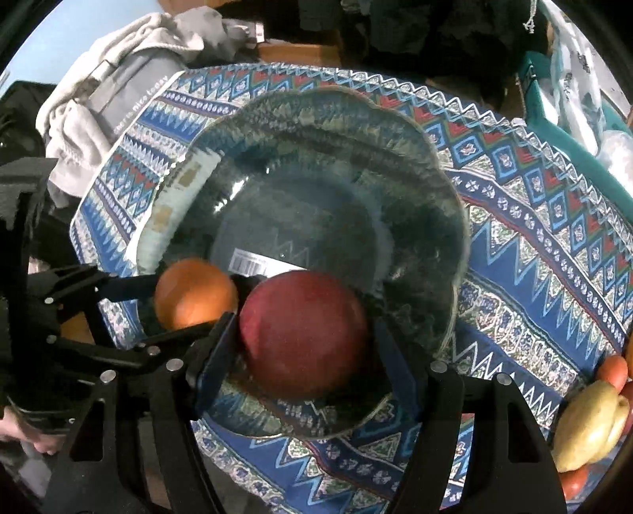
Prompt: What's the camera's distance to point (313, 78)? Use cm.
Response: ~22.5 centimeters

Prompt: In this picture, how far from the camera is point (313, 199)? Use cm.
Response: ~19.7 centimeters

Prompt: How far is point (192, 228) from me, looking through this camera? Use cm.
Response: ~22.7 centimeters

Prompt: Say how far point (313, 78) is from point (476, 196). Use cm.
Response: ~21.5 centimeters

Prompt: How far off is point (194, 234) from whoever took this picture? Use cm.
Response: ~22.5 centimeters

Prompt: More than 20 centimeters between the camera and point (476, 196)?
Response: No

